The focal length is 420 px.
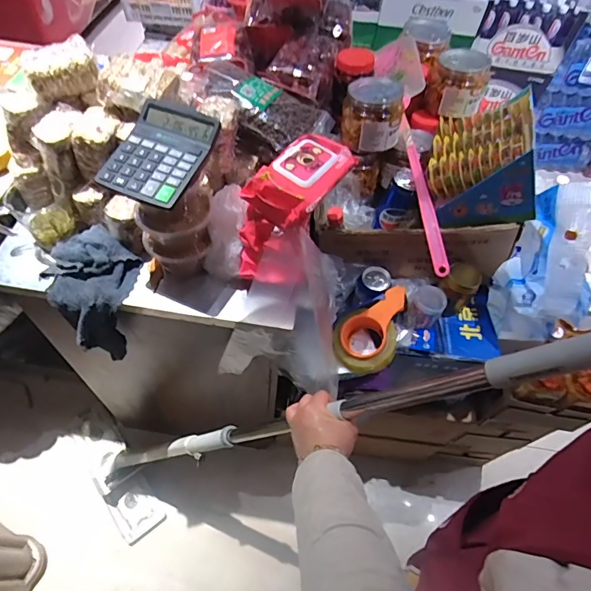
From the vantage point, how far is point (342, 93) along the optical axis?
86.6 cm

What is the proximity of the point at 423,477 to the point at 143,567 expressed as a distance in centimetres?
81.7

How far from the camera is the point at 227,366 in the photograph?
0.759 metres

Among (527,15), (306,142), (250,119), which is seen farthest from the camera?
(527,15)

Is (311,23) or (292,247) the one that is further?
(311,23)

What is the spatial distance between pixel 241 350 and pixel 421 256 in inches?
14.74

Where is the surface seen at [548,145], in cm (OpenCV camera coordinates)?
(115.5, -68.6, 196.3)

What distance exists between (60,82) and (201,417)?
2.661 feet

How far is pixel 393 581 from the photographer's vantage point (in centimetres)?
37.3

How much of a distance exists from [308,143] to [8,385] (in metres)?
1.305

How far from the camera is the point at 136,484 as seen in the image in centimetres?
116.0

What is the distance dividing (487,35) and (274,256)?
157.9 centimetres

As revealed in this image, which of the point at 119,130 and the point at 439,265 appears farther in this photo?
the point at 439,265

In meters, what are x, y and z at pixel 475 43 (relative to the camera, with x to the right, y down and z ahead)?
(0.700, -0.978, 1.663)

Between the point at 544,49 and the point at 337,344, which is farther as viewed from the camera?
the point at 544,49

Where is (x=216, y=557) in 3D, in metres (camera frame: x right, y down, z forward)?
(-0.213, 0.702, 1.130)

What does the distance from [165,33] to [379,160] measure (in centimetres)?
162.0

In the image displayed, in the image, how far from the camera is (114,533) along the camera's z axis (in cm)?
112.6

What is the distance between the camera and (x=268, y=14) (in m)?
0.846

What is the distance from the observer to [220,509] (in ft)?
3.950

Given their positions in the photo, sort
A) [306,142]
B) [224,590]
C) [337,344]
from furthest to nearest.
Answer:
[224,590] > [337,344] > [306,142]

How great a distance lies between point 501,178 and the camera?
68.9 centimetres

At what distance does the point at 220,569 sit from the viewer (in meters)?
1.117
